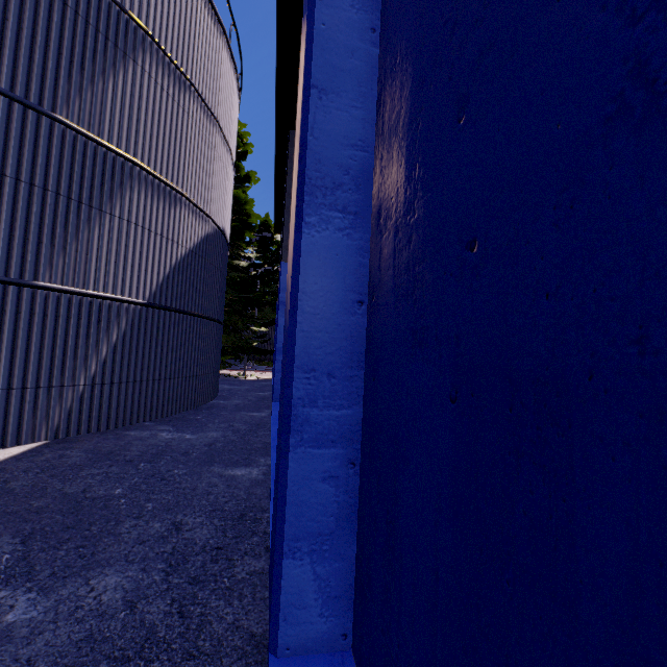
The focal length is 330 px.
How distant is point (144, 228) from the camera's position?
777 centimetres

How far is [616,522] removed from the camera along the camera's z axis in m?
0.56

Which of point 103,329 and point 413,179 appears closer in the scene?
point 413,179

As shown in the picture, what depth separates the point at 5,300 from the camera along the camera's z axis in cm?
559

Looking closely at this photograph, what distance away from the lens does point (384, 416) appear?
173 centimetres

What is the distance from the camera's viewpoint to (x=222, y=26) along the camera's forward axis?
1055 cm

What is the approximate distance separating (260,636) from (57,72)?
909cm

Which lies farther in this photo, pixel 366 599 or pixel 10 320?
pixel 10 320

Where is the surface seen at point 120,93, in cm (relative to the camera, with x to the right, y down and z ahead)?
(-457, -515, 715)

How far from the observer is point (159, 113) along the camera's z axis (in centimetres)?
809

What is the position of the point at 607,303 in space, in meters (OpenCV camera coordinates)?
(0.50, -0.05, 0.60)

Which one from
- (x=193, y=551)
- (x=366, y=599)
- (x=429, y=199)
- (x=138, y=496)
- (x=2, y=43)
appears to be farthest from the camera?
(x=2, y=43)

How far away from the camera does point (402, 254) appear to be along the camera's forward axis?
1.61 metres

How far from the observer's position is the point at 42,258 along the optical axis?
5977 mm

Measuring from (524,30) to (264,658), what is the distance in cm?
311

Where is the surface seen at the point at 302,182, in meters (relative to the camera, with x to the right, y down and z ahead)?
(-0.20, -0.97, 2.15)

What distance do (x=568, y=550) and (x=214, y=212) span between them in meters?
11.8

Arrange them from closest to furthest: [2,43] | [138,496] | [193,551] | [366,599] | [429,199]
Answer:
[429,199], [366,599], [193,551], [138,496], [2,43]

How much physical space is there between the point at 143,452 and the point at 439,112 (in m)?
6.41

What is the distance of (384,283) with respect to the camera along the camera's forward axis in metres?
1.86

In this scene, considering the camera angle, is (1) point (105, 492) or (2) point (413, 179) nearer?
(2) point (413, 179)

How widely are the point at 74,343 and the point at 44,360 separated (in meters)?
0.56

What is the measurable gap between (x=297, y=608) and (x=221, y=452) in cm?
432
